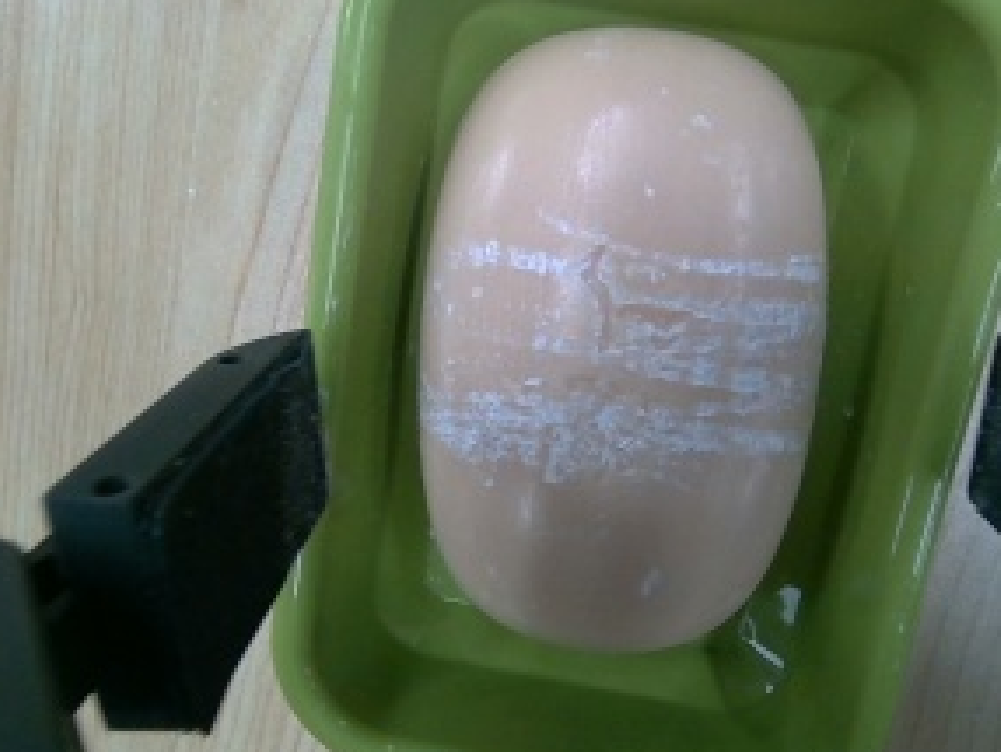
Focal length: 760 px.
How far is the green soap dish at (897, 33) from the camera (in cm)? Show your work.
True span ~ 8.8 cm
Edge pixels: (314, 319), (975, 389)
Span in pixels = sqrt((975 - 314)**2 + (389 - 319)**2) = 665 px
Distance = focal length * true span / span in pixels = 760 * 8.8 / 665 = 10.1 cm
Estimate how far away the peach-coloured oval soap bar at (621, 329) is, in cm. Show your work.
True span ~ 8.6 cm
Edge pixels: (587, 644), (655, 32)
Span in pixels = sqrt((655 - 587)**2 + (644 - 32)**2) = 616 px
Distance = focal length * true span / span in pixels = 760 * 8.6 / 616 = 10.6 cm
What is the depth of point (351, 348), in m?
0.108
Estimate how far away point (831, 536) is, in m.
0.124
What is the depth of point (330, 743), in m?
0.117
